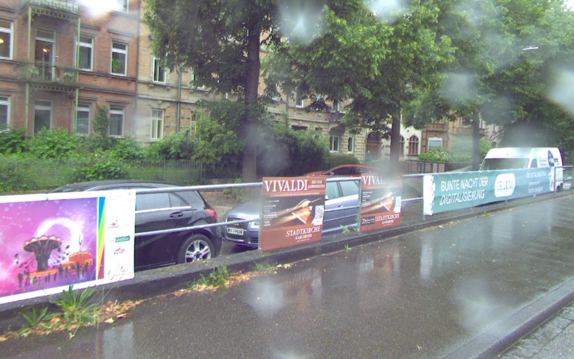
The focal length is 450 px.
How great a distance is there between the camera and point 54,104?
2315 centimetres

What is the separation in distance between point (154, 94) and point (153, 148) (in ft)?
18.4

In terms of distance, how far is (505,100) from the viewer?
29.0m

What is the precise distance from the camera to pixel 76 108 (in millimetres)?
24198

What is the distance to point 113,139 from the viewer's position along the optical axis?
25.6 metres

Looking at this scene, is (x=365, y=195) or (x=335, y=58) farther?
(x=335, y=58)

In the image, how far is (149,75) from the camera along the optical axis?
2705 centimetres

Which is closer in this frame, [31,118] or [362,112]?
[31,118]

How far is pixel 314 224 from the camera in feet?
29.4

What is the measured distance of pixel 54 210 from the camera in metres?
3.59

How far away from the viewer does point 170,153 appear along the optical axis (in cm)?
2298

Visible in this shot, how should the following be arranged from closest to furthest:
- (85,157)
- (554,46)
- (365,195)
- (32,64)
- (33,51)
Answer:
(365,195)
(85,157)
(32,64)
(33,51)
(554,46)

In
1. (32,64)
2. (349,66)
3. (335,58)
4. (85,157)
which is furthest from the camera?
(32,64)

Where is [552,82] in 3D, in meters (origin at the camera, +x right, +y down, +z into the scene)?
(18.17, -6.46, 32.02)

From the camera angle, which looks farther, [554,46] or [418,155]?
[418,155]

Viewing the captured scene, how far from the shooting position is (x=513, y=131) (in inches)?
1564

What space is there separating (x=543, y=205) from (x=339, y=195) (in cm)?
503

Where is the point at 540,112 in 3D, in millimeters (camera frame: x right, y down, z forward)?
(19200, -5002, 35589)

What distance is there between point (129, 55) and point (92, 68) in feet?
7.90

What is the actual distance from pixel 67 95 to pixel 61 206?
2286 cm

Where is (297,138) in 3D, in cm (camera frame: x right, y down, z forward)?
(61, -239, 2724)

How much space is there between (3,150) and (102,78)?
22.0 feet

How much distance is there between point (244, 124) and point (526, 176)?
336 inches
